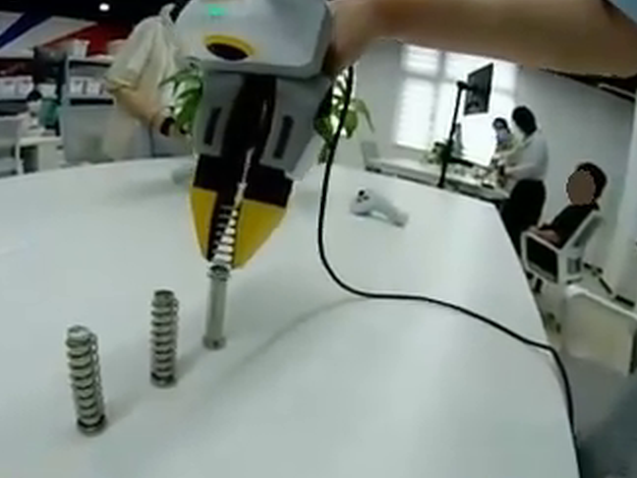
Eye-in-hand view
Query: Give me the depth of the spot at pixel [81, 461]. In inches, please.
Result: approximately 5.9 inches
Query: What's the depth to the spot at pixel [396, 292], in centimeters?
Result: approximately 44.5 centimeters
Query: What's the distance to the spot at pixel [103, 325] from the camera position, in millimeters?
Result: approximately 274 millimeters
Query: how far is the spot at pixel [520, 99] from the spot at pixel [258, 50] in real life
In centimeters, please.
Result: approximately 562.8 centimeters
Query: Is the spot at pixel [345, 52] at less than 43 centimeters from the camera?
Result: yes
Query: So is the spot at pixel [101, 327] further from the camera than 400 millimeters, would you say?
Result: no
